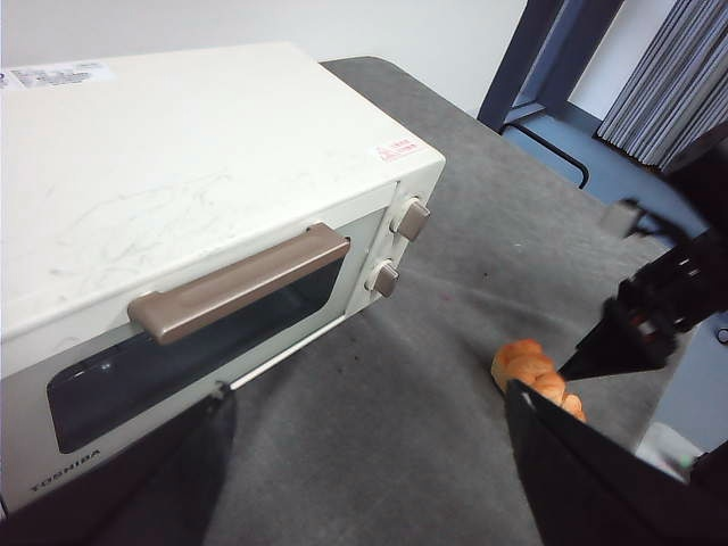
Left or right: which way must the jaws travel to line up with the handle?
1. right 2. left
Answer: 2
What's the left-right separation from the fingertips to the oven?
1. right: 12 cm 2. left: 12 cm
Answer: 2
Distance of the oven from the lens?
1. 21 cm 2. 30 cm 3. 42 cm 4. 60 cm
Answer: 2
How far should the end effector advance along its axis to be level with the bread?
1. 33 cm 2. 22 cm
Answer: 1
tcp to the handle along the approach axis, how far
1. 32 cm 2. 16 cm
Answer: 2
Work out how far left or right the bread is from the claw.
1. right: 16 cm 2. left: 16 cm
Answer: 1
